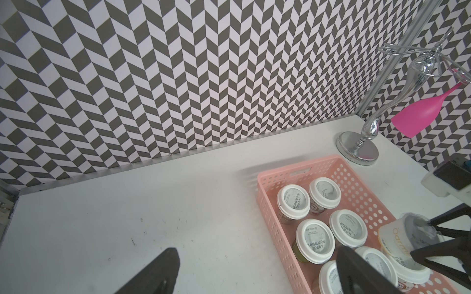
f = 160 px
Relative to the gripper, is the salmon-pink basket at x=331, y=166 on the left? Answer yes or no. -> no
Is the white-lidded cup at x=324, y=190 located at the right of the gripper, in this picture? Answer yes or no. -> yes
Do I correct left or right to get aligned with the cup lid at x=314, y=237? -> Pretty sure it's right.
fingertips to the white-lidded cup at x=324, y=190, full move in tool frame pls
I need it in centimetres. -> The gripper should go 18.0 centimetres right, 15.7 centimetres down and 25.6 centimetres forward.
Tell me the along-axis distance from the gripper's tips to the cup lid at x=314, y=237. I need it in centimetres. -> That'd be 15.5 centimetres.
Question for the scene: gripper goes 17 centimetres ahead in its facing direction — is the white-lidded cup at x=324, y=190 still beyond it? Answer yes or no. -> yes
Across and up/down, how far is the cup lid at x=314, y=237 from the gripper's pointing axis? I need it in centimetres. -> Aligning the claw with the cup lid at x=314, y=237 in the end effector's frame takes 12.5 centimetres right and 18.3 centimetres down.
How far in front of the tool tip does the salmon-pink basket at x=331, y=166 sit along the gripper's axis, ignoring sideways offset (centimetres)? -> It's 34.8 centimetres.
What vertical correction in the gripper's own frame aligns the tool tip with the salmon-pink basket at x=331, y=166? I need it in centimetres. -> Move 14.9 centimetres down.
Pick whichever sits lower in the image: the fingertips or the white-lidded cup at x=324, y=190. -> The fingertips are lower in the image.
